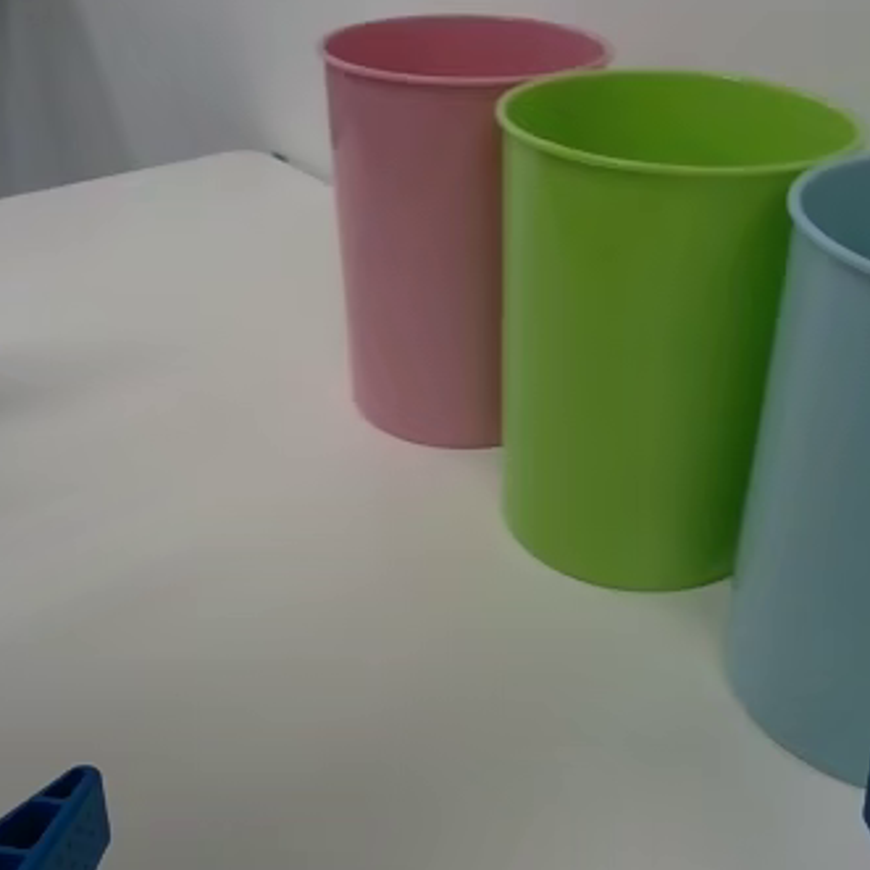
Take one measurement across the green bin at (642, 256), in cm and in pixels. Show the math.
Physical size ≈ 26.1 cm
Edges: (680, 72), (680, 587)
Apparent size = 587 - 72 = 515 px
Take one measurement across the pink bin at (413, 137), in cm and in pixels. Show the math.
Physical size ≈ 26.5 cm
Edges: (466, 17), (466, 445)
Apparent size = 445 - 17 = 428 px
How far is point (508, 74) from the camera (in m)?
0.636
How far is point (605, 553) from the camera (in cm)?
52.1
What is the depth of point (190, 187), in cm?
102.5
